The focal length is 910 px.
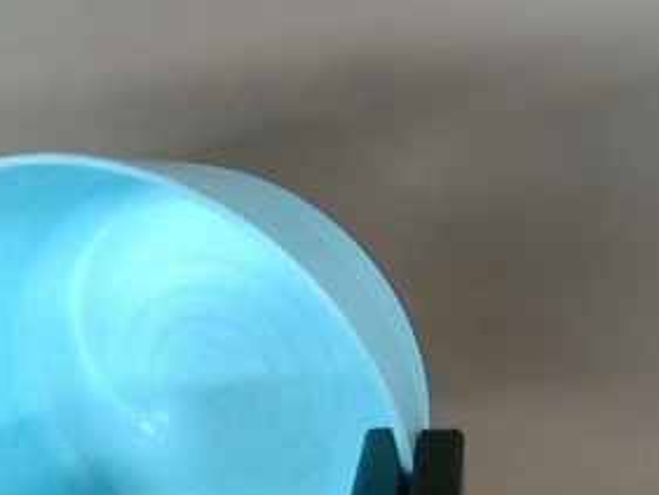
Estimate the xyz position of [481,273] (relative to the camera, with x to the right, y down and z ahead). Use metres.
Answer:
(0.049, 0.008, 0.291)

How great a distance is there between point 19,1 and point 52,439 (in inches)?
5.85

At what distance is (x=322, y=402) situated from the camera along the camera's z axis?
21.4 cm

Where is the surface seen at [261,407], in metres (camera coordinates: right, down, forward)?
(-0.015, 0.036, 0.220)

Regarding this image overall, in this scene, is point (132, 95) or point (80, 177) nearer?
point (80, 177)

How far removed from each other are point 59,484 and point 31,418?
1.6 cm

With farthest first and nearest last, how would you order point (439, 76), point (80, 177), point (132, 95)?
1. point (132, 95)
2. point (439, 76)
3. point (80, 177)

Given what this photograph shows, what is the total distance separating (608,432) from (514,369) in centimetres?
3.8

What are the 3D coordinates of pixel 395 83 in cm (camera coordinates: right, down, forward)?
(2.0, -5.1, 28.0)

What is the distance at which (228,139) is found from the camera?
298 mm

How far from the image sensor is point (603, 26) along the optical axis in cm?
26.0

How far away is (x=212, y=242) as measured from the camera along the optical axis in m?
0.212

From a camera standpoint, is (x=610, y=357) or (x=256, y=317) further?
(x=610, y=357)

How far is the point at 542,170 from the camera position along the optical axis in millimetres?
276

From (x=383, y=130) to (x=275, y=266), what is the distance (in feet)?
0.297

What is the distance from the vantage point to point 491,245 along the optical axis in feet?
0.943

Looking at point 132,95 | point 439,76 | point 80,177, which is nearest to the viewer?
point 80,177

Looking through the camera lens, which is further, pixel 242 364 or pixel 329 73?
pixel 329 73

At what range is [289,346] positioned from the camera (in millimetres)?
214

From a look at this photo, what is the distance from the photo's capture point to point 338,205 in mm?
295

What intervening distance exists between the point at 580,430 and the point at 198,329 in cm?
14.4

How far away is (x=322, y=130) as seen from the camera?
11.39 inches
